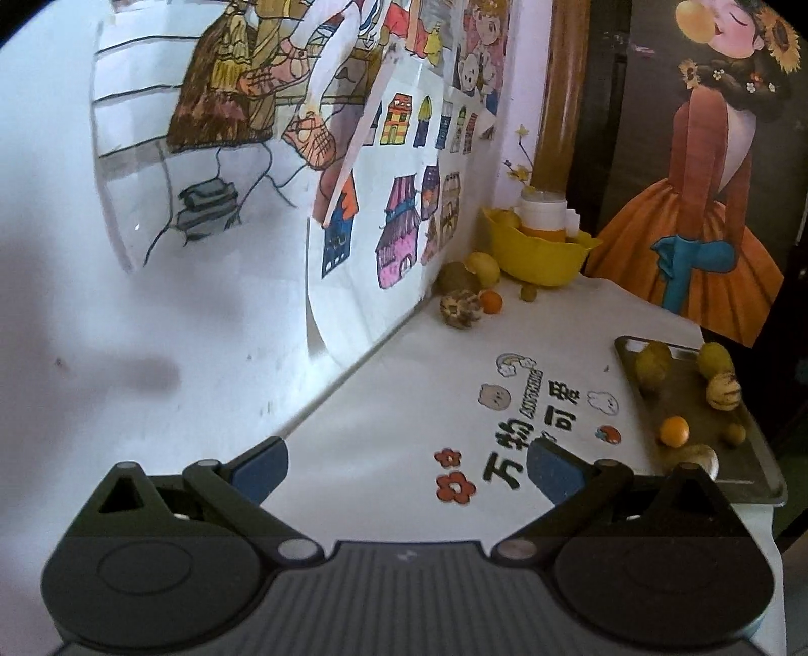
The span of the netted melon at pixel column 460, row 309 from edge to edge is 5.2 centimetres.
Of the lemon at pixel column 483, row 265 and the striped melon at pixel column 723, row 392, the lower depth value goes to the striped melon.
The white table at pixel column 404, row 394 is at a depth of 35.7 centimetres.
In the comparison between the yellow bowl at pixel column 541, row 253 and the netted melon at pixel column 460, row 309, the closer to the camera is the netted melon.
